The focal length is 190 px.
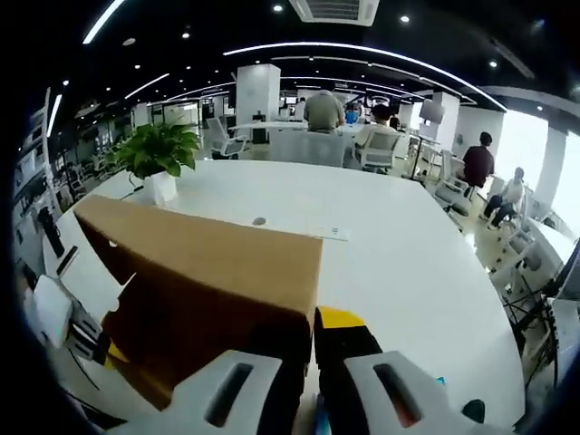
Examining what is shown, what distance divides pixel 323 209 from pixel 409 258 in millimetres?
303

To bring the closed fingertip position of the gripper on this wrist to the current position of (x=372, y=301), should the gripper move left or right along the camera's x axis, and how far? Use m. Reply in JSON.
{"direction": "right", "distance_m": 0.121}

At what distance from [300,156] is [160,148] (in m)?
0.886

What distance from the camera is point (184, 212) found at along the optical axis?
1.829 feet

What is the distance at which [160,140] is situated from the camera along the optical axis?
1.572 feet

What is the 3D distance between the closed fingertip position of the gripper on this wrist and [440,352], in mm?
310

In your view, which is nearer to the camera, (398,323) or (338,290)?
(398,323)

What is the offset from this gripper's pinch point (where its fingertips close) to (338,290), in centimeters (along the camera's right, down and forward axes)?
(5.6, 7.8, 22.6)

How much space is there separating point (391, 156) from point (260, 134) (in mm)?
2969

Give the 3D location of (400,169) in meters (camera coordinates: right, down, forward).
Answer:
(2.120, -1.177, 3.749)

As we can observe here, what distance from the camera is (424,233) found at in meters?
0.528

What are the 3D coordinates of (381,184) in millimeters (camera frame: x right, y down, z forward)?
(362, -178, 841)

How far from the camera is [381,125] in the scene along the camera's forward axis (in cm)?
206.1

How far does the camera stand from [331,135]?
1124 millimetres

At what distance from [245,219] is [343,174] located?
1.853ft

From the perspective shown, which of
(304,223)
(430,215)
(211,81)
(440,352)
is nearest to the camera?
(440,352)

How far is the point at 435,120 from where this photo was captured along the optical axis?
93.29 inches

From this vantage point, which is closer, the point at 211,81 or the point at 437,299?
the point at 437,299

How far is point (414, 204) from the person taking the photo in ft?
2.275

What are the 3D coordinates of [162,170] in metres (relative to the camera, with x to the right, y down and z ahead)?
(-0.517, -0.188, 0.542)

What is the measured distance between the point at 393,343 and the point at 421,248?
12.15 inches

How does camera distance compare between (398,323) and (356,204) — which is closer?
(398,323)

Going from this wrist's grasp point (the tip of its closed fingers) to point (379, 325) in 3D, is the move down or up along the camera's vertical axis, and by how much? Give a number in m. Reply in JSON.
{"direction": "down", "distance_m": 0.128}

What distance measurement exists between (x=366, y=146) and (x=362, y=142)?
0.082 metres

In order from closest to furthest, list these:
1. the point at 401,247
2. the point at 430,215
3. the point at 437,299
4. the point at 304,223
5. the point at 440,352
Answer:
the point at 440,352
the point at 437,299
the point at 401,247
the point at 304,223
the point at 430,215

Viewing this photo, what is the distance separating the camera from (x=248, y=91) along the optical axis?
422.2cm

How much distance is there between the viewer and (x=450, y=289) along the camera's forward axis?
33.8 cm
